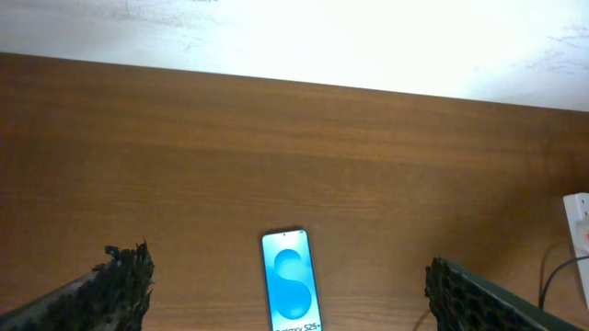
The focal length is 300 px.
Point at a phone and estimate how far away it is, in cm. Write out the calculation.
Pixel: (295, 316)
Edge pixels: (267, 285), (314, 278)
Span in pixels = sqrt((314 - 267)^2 + (285 - 278)^2) = 48 px
Physical span: about 7.2 cm
Distance = focal length * physical span / span in pixels = 300 * 7.2 / 48 = 45.0 cm
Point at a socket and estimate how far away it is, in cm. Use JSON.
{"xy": [575, 200], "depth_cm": 55.2}
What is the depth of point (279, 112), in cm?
54.6
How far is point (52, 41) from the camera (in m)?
0.482
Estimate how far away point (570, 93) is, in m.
0.586
